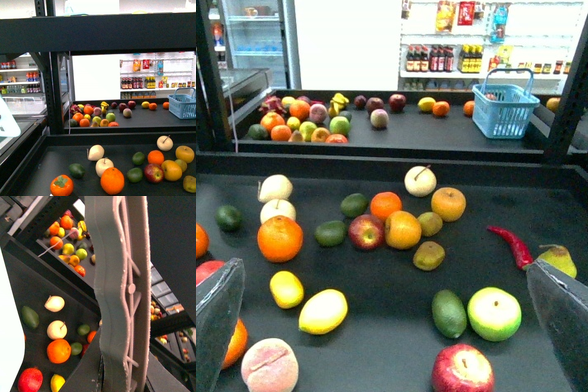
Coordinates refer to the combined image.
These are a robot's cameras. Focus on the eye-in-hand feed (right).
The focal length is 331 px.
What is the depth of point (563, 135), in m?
1.025
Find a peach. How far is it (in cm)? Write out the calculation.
Position in the image: (270, 364)
Edges: (242, 364), (297, 364)
Apparent size = 297 - 242 = 55 px
Real size ~ 7.8 cm
Distance from the camera = focal length * real size / apparent size = 331 * 7.8 / 55 = 46.9 cm
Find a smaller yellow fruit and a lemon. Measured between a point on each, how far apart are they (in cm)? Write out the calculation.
Smaller yellow fruit: at (286, 288), depth ~ 60.3 cm
Lemon: at (323, 310), depth ~ 55.4 cm
Offset across the image ~ 7.6 cm
Depth offset = 60.3 - 55.4 = 4.9 cm
Total distance = sqrt(offset across the image**2 + depth offset**2) = sqrt(7.6**2 + 4.9**2) = 9.0 cm
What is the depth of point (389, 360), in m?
0.534
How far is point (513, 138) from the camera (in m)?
1.487
